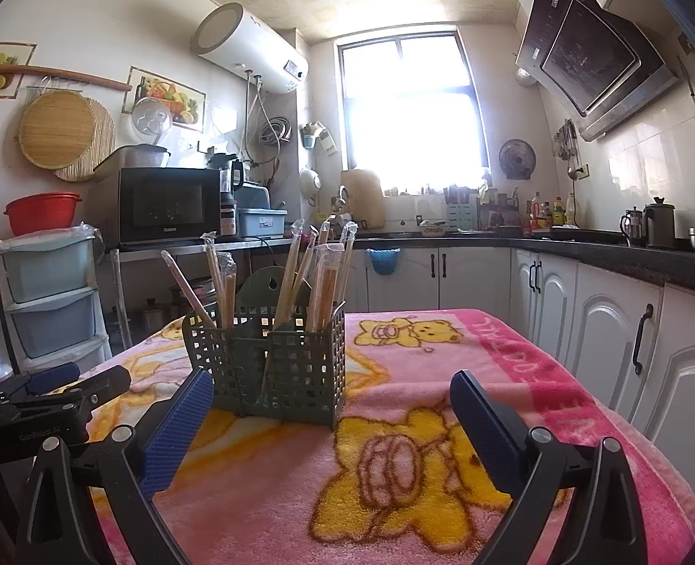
Looking at this photo, what's the depth of the chopsticks at pixel x=330, y=269? Report lengths in cm. No need to be exact.
The estimated depth of the chopsticks at pixel x=330, y=269 from the camera is 22 centimeters.

In this picture, how far from the camera is the point at x=264, y=499? Report lengths in cm. No need to be exact.
The distance from the camera to the point at x=264, y=499 is 17 centimeters.

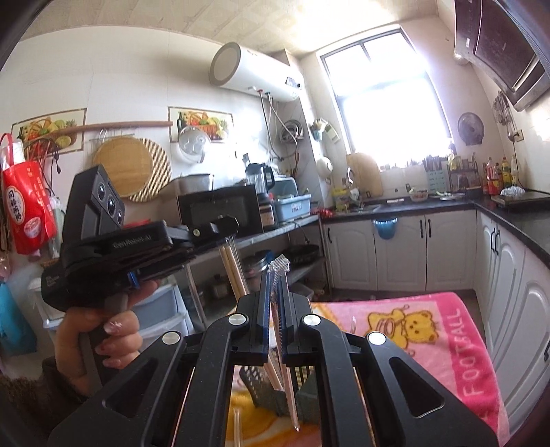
Looking at this photo, what's the depth of the dark perforated utensil holder at pixel x=265, y=389? Report lengths in cm. No need to be exact.
The estimated depth of the dark perforated utensil holder at pixel x=265, y=389 from the camera is 27 centimeters.

In this picture, how far from the camera is the point at x=254, y=161? Report lengths in cm. No need to be exact.
The distance from the camera to the point at x=254, y=161 is 173 centimeters.

